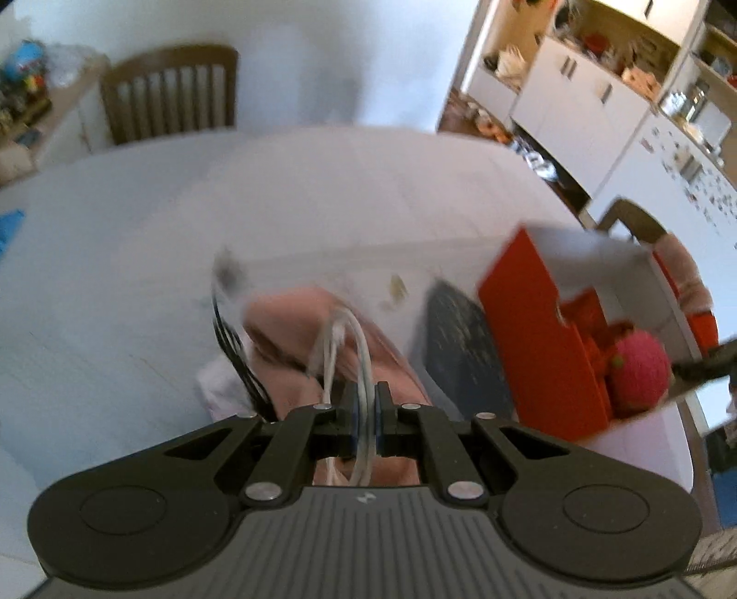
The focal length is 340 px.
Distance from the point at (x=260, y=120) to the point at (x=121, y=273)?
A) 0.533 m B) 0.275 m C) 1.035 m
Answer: C)
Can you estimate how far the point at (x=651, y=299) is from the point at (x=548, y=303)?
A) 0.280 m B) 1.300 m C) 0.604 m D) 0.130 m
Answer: A)
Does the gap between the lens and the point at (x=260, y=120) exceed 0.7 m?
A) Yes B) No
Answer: A)
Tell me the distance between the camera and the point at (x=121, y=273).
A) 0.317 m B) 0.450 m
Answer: A)
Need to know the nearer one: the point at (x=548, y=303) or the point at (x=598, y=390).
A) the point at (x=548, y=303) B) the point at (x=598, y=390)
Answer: B)
